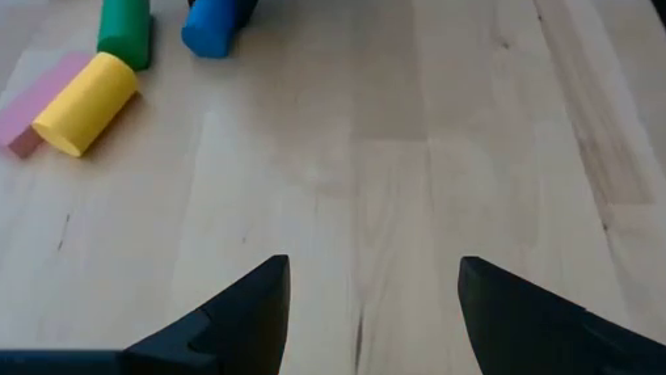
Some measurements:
[request] The surface at (300, 140) and the surface at (468, 365): which is further from the camera?
[reply] surface at (300, 140)
[request] what is distance between the surface at (489, 49) and the surface at (567, 198)
(in cm) Round it. Leave out the unit.
[reply] 12
[request] Depth to the surface at (567, 198), please. (in cm) Round it. Leave out the unit.
[reply] 25
[request] Is the surface at (489, 49) farther from the camera than the surface at (87, 144)? Write 1 for yes and 0 for no.
[reply] 1
[request] depth of the surface at (472, 127)
(in cm) Round it. Leave out the unit.
[reply] 27
